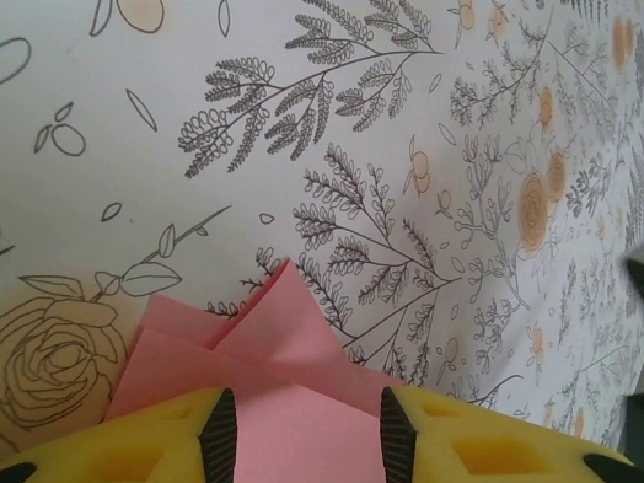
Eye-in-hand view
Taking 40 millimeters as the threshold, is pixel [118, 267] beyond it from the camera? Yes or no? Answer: Yes
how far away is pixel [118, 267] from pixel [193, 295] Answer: 17 millimeters
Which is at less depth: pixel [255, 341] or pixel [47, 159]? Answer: Pixel [47, 159]
